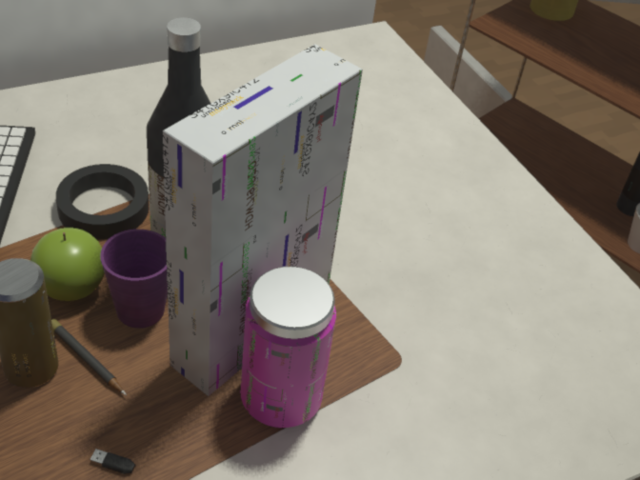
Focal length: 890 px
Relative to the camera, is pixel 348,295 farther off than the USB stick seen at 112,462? Yes
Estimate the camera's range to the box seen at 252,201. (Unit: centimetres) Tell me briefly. I'd estimate 74.4 centimeters.
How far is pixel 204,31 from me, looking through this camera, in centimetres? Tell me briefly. Depth: 134.8 centimeters.
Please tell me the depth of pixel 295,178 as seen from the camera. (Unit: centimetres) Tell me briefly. The camera is 78.3 centimeters from pixel 295,178.
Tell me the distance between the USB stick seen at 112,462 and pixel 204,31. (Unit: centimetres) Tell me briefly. I get 75.4 centimeters.
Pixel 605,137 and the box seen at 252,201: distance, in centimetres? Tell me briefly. Roughly 214.9 centimeters in a straight line.
